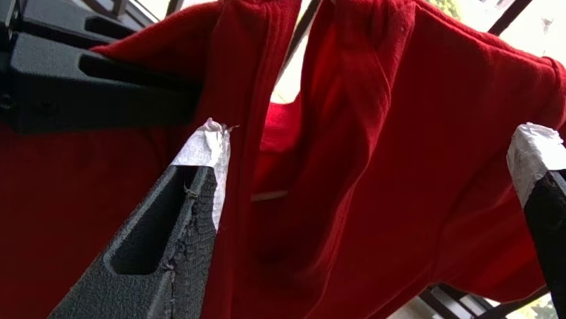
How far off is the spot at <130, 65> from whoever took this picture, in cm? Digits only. 16.3
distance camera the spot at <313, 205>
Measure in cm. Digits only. 17.4
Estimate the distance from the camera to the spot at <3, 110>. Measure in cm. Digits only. 15.1
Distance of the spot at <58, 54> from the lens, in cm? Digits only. 15.3
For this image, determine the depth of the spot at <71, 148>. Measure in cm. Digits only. 17.6
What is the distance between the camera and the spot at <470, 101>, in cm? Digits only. 16.7
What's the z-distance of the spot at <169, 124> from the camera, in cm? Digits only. 17.1
